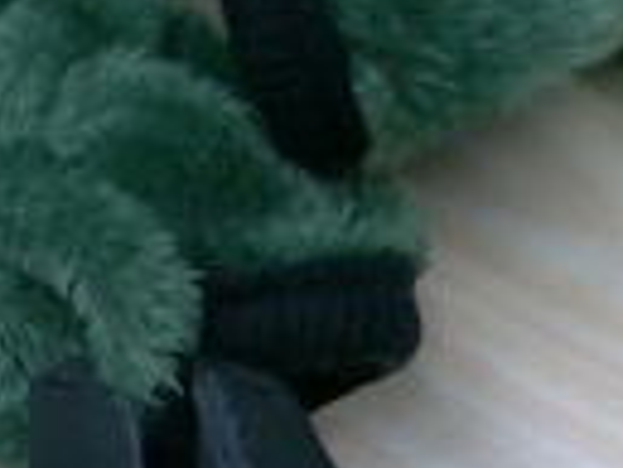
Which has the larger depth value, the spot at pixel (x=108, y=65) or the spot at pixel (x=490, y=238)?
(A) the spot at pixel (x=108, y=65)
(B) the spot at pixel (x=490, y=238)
B
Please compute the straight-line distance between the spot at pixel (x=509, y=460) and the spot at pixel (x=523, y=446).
0.003 m.
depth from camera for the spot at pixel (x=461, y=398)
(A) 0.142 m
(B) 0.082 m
A
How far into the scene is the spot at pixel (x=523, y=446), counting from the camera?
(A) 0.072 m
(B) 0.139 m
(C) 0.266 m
B
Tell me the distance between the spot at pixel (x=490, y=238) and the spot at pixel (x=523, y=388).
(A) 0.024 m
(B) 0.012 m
A
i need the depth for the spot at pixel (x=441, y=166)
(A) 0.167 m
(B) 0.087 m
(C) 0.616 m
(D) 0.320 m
A
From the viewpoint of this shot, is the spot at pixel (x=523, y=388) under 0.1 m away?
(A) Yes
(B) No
B
